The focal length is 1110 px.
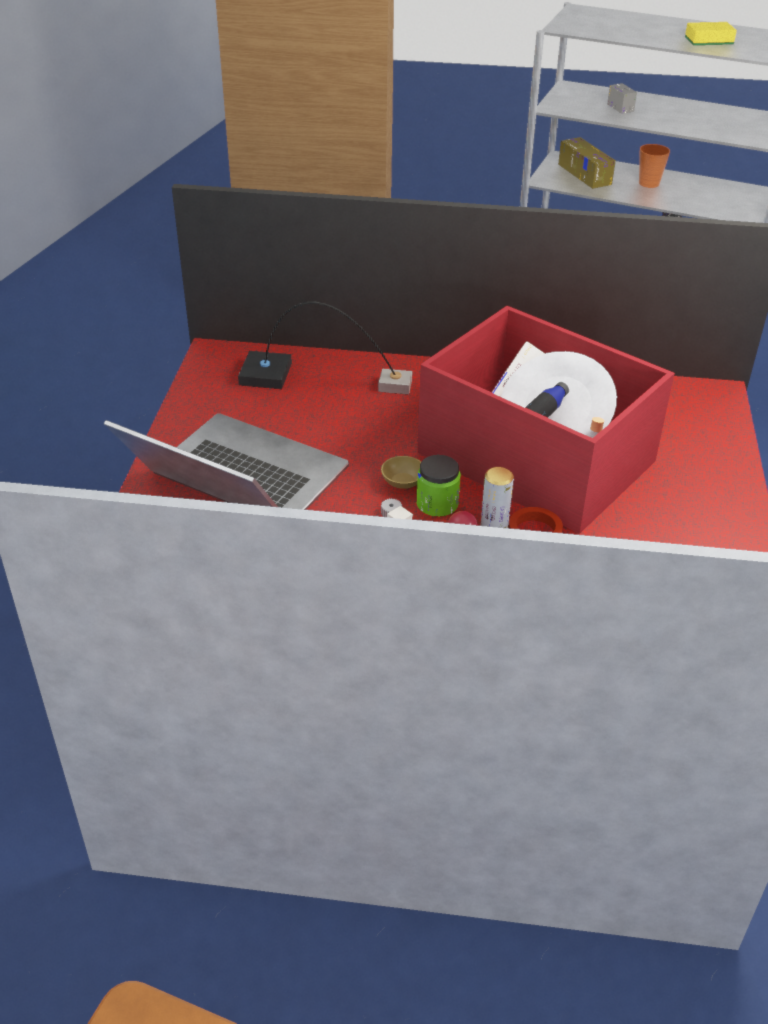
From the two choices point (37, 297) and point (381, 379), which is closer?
point (381, 379)

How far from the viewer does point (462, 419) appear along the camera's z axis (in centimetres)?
220.0

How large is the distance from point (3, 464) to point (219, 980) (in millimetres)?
1801

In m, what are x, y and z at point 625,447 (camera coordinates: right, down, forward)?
(0.467, -0.125, 2.145)

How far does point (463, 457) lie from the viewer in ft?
7.40

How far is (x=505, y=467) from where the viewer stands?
219.0 cm

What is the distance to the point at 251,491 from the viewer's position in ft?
6.67

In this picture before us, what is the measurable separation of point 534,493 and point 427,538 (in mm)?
626

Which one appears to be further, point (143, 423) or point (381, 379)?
point (143, 423)

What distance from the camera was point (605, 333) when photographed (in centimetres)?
252.4

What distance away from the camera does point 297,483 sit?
223.8 centimetres

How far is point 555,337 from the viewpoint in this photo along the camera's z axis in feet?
7.61

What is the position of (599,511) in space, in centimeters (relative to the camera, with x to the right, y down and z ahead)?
(42.4, -0.1, 218.5)

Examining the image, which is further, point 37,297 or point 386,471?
point 37,297

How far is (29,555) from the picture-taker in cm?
172.7

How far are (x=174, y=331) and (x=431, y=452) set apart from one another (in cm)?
190.0

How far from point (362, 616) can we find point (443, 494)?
19.20 inches
